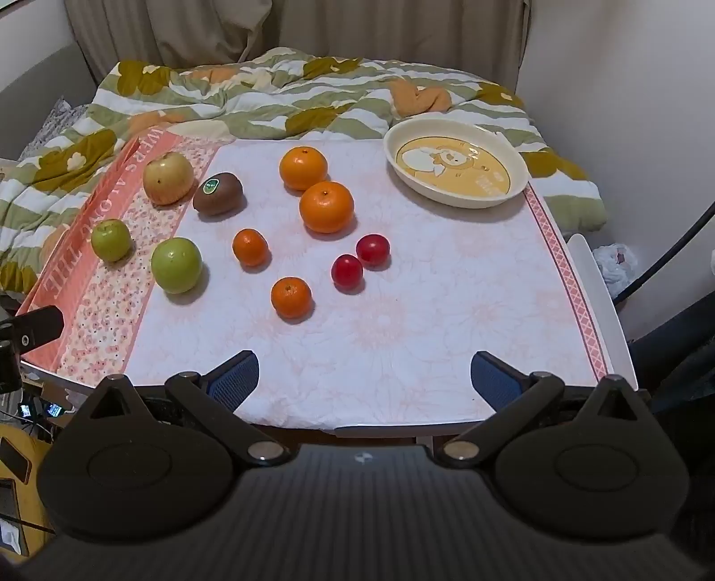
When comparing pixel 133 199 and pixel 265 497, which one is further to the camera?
pixel 133 199

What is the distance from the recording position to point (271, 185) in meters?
0.418

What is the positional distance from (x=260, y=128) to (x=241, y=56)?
748mm

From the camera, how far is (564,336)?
294 millimetres

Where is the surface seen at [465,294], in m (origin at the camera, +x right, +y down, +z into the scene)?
(0.104, 0.020, 0.325)

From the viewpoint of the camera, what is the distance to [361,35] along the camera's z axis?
4.102ft

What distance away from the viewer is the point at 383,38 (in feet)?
4.113

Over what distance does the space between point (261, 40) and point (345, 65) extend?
43.3cm

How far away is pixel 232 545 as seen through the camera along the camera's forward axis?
32 mm

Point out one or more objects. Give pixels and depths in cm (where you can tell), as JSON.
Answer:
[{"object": "cream plate", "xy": [455, 195], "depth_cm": 36.1}, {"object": "pink-and-white cloth", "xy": [402, 321], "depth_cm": 30.5}, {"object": "wall", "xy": [625, 89]}, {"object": "yellow apple", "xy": [169, 178], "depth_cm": 36.3}, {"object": "sticker", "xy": [212, 185], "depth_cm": 35.5}]

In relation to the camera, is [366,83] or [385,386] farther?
[366,83]

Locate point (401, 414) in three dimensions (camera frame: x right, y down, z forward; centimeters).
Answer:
(3.2, 11.3, 25.2)

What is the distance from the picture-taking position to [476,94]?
102.4 cm

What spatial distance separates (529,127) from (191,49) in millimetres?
1435

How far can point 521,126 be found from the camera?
888 millimetres

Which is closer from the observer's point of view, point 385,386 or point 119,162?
point 385,386

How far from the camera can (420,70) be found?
1171 mm

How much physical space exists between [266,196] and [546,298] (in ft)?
1.160
